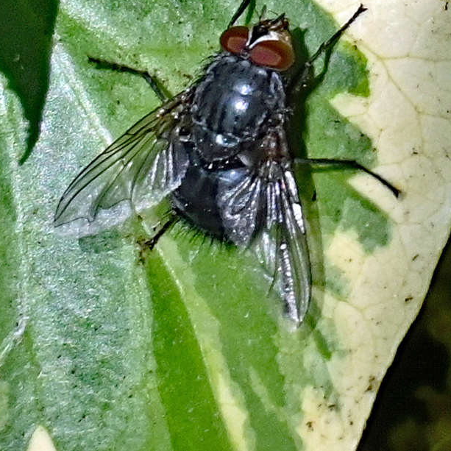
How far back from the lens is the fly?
Roughly 53 millimetres.
